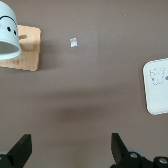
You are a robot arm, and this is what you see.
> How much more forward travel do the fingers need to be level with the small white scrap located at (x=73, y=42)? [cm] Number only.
36.8
